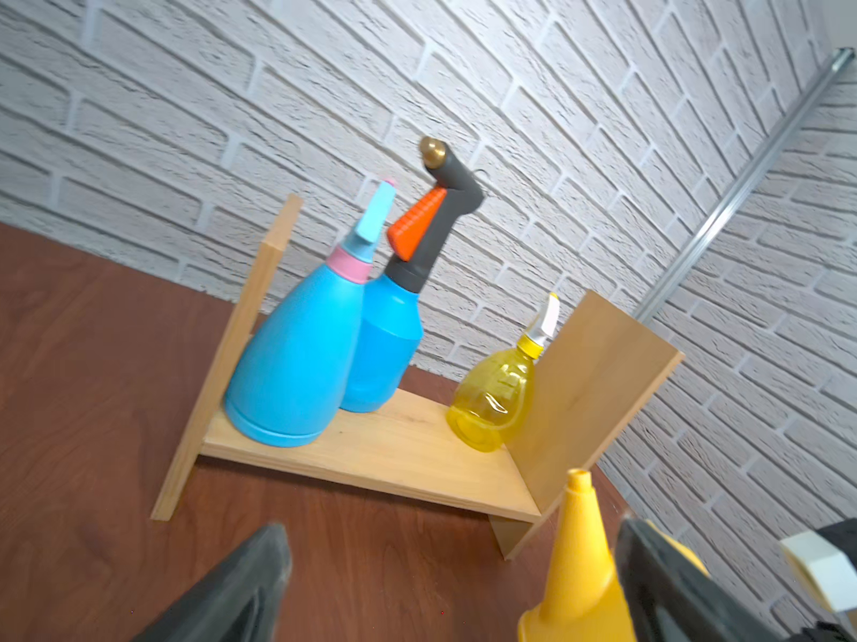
> How far ahead of the fingertips, along the gripper's axis, is the yellow spray bottle at (489, 409)?
281 millimeters
> Quick one: lateral offset from the jaws to the blue bottle at (393, 328)?
Left: 57 millimeters
> How much do the fingers need to go left or right to get in line with the yellow spray bottle at (489, 409)?
Right: 41 millimeters
